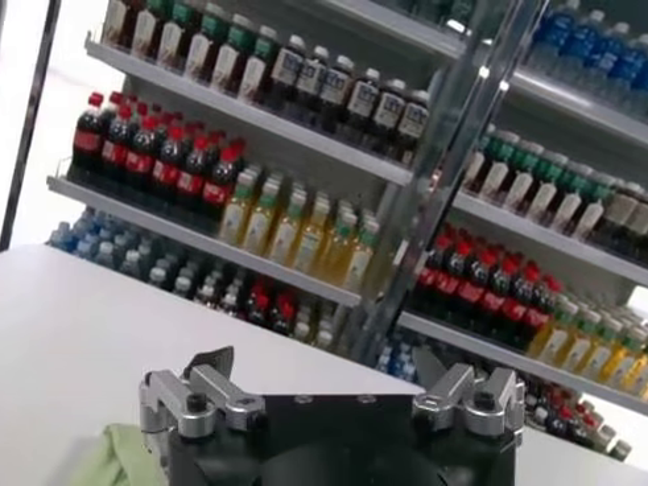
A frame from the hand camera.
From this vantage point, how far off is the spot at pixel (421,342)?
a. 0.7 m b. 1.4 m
b
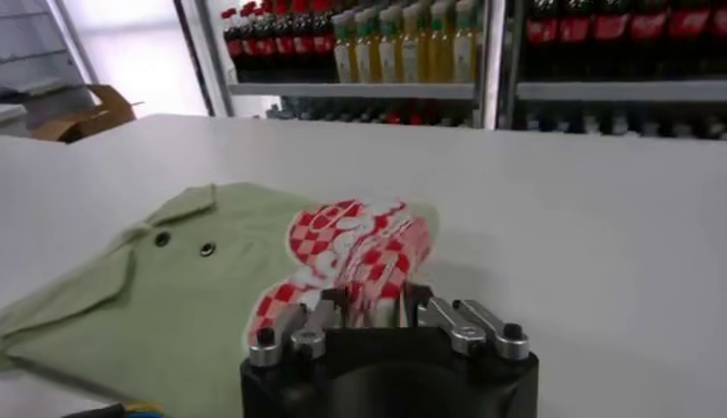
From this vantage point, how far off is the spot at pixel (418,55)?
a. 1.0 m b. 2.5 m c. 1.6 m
a
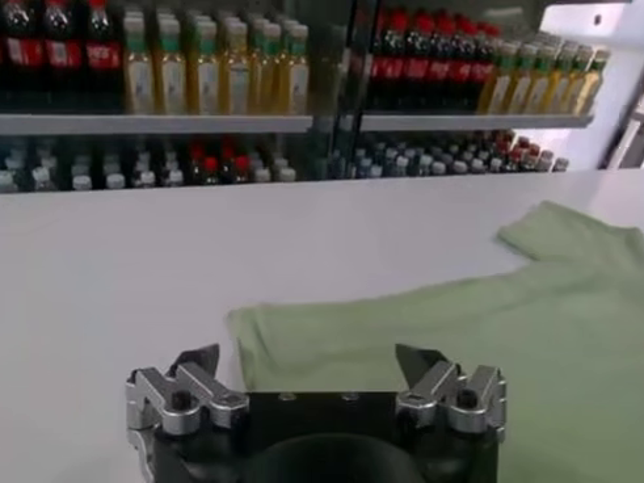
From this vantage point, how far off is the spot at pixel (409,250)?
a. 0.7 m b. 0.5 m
b
